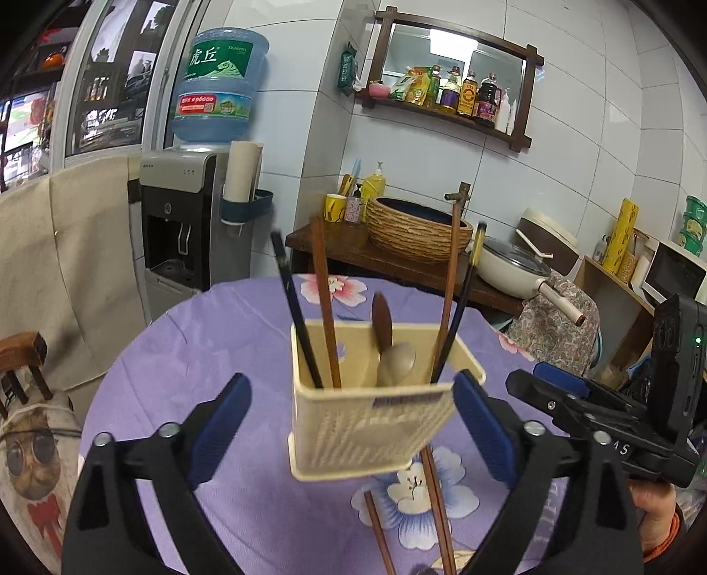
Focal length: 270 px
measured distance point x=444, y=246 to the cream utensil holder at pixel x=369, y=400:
71.2 centimeters.
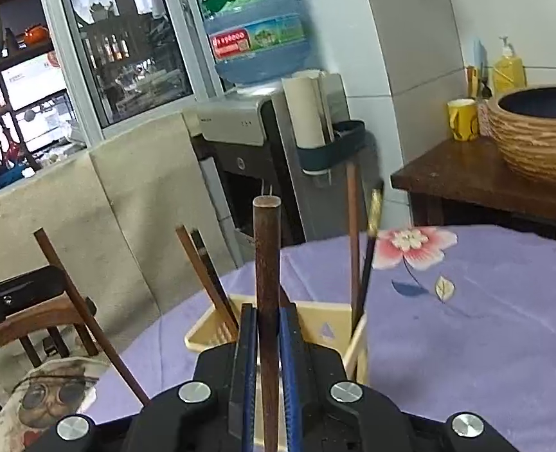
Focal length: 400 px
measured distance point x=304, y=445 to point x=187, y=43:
122.5 centimeters.
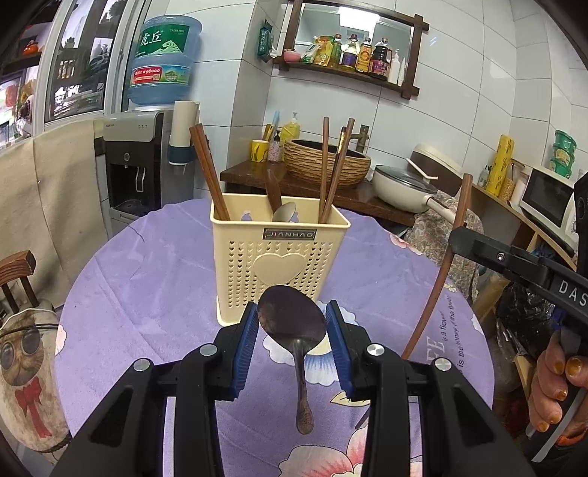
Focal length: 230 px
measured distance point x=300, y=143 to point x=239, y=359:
109.3 centimeters.
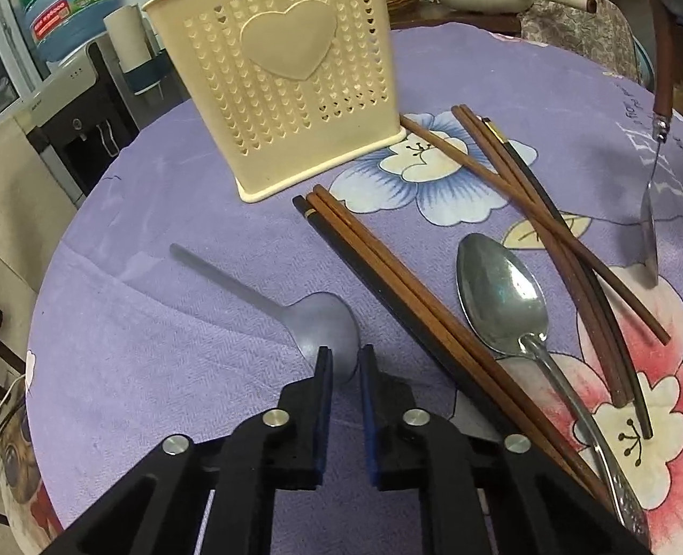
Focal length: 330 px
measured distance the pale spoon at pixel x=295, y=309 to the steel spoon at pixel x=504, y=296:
9.4 centimeters.
